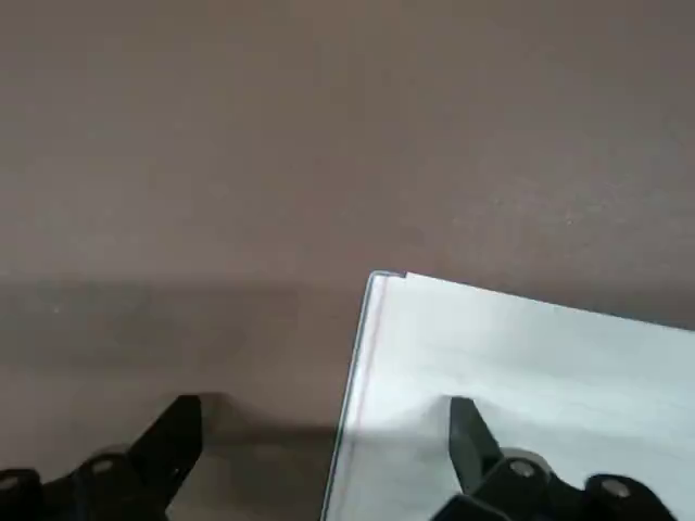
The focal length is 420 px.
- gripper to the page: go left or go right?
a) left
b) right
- b
